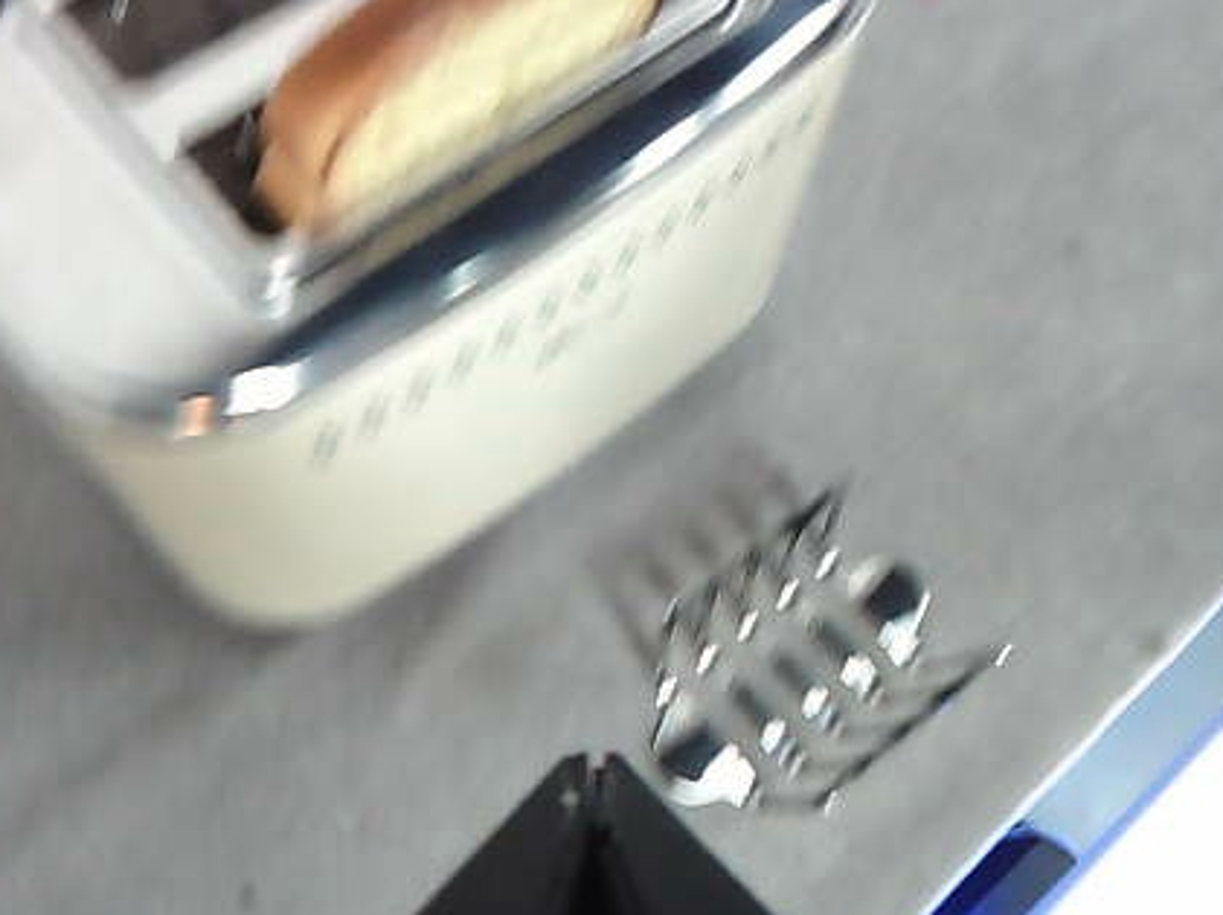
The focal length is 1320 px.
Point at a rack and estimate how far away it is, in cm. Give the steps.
Location: (788, 657)
Opposite edges: (710, 574), (873, 764)
Span in pixels = √((873 − 710)² + (764 − 574)²) = 250 px
Physical span ≈ 8.5 cm
Distance = focal length × physical span ÷ span in pixels = 1320 × 8.5 ÷ 250 = 44.9 cm
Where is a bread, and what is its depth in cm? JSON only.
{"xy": [466, 50], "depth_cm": 29.1}
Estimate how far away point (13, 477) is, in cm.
47.0
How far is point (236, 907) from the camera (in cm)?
42.2
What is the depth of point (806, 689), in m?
0.455
